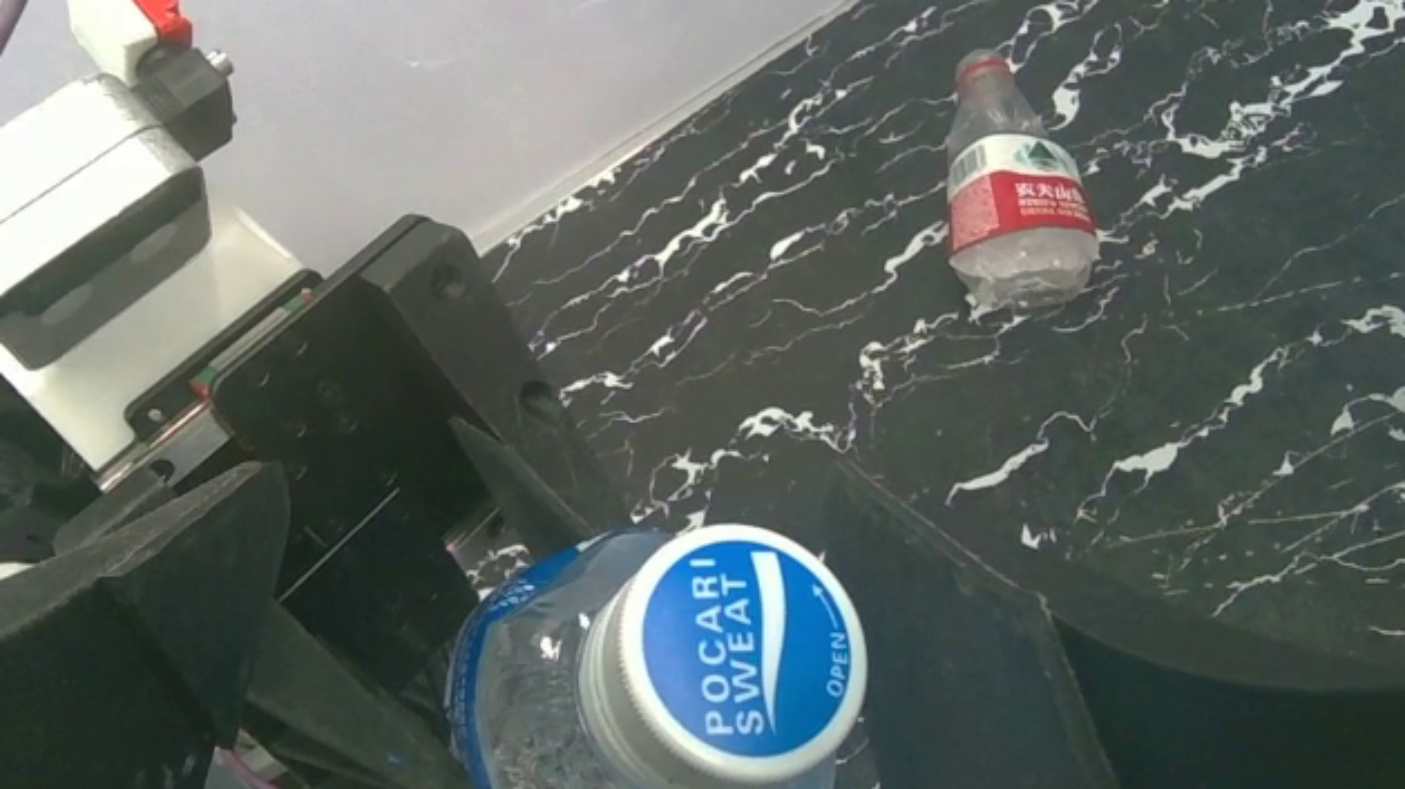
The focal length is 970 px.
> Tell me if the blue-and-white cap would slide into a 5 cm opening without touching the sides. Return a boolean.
True
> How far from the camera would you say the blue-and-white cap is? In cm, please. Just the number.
10.8
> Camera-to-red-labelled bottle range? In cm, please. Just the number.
50.8
